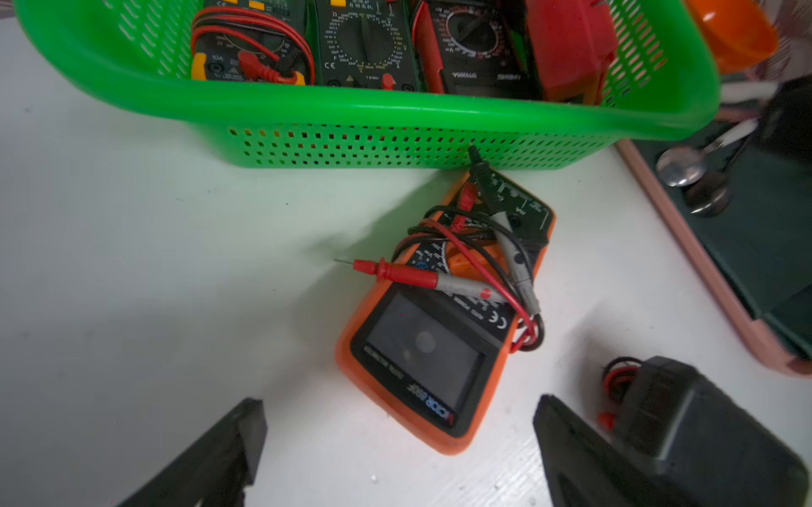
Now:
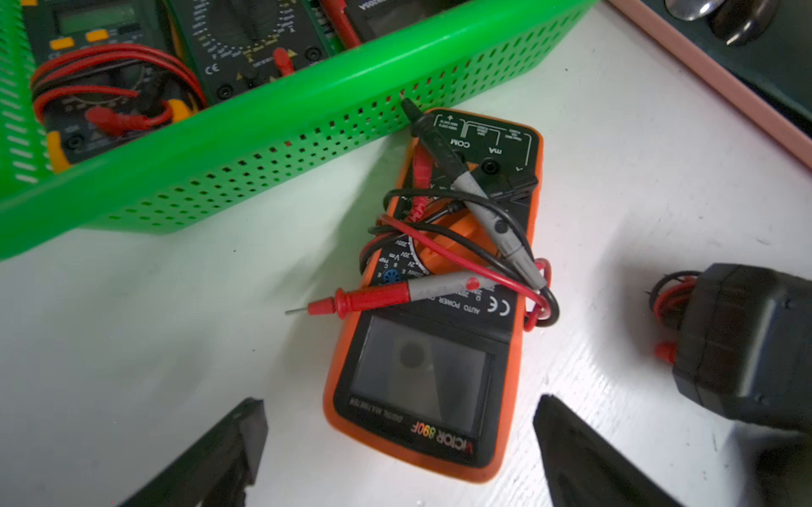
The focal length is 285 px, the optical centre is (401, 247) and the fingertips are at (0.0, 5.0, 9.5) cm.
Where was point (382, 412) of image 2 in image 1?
[388, 366]
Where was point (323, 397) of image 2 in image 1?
[341, 336]
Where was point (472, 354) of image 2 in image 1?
[468, 349]
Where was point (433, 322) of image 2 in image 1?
[444, 313]
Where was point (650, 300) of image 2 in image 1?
[603, 373]
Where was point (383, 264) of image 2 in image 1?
[418, 255]
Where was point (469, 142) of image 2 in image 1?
[503, 197]
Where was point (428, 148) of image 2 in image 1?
[478, 186]
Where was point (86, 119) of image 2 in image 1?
[236, 56]
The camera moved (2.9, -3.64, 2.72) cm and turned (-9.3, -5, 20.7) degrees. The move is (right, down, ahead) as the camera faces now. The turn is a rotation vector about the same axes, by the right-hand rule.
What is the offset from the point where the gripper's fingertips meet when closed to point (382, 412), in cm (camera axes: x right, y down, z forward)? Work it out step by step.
In image 1: (388, 366)
Lens distortion: small
Without the rotation = (388, 366) rotated by (9.3, 5, -20.7) degrees = (445, 309)
Shift in y = 309 - 412 = -103 px
Pixels from centre = 309 - 247 = 62 px
Depth = (focal length * move down - pixels from centre * move ahead) / shift = (285 * (-3.64) - 62 * 2.72) / (-103) = (-1037.4 - 168.64) / (-103) = -1206.04 / (-103) = 11.7 cm
Right of the camera ~ -0.7 cm
Down from the camera ~ 6.4 cm
Offset = (right, down, depth) - fingertips = (-0.7, 6.4, 11.7) - (0.0, 5.0, 9.5) = (-0.7, 1.4, 2.2) cm
Would the fingertips close on that exact spot? no
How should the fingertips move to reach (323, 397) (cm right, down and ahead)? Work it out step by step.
In image 1: (341, 336)
Lens distortion: small
Without the rotation = (341, 336) rotated by (9.3, 5, -20.7) degrees = (393, 298)
Shift in y = 298 - 397 = -99 px
Pixels from centre = 298 - 247 = 51 px
Depth = (focal length * move down - pixels from centre * move ahead) / shift = (285 * (-3.64) - 51 * 2.72) / (-99) = (-1037.4 - 138.72) / (-99) = -1176.12 / (-99) = 11.9 cm
Right of the camera ~ -3.2 cm
Down from the camera ~ 5.9 cm
Offset = (right, down, depth) - fingertips = (-3.2, 5.9, 11.9) - (0.0, 5.0, 9.5) = (-3.2, 0.9, 2.4) cm
Would the fingertips close on that exact spot? no
